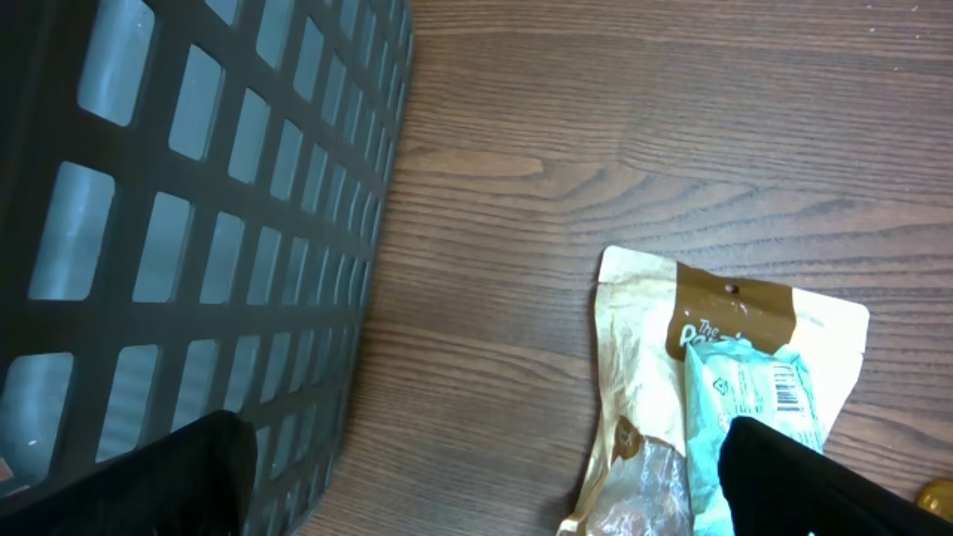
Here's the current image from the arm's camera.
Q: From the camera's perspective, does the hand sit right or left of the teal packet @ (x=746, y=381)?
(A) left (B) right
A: A
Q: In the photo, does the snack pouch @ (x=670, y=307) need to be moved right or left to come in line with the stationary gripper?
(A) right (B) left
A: B
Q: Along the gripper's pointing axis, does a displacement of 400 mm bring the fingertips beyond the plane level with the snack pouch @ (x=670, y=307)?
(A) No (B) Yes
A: B
